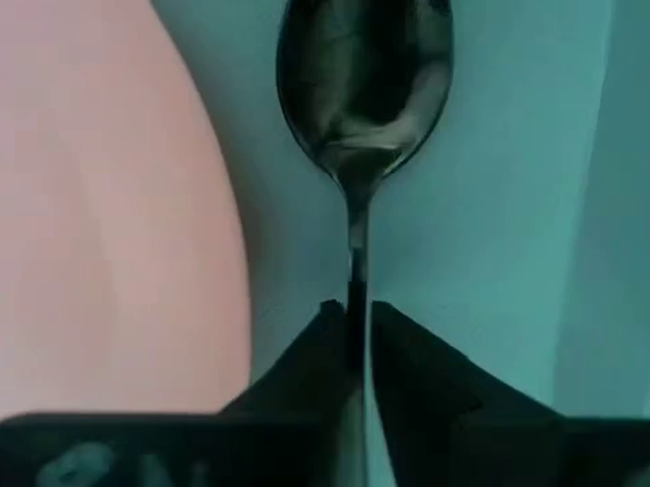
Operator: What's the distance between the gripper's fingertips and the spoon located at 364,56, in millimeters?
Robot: 60
